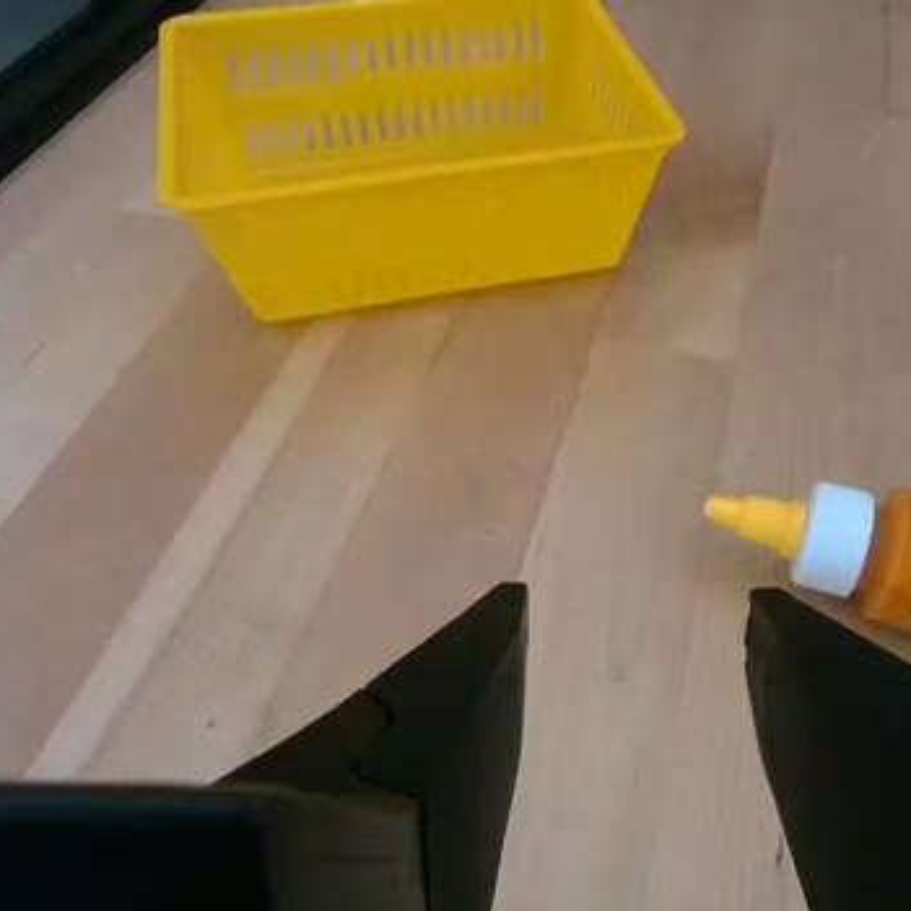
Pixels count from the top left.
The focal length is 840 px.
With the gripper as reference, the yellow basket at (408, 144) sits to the left.
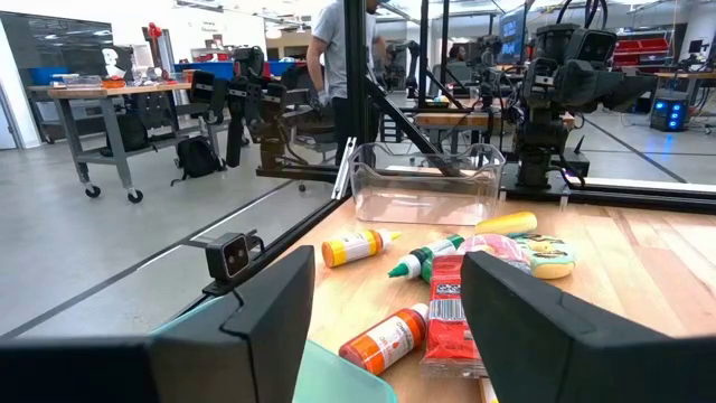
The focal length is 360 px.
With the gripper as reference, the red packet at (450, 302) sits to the right.
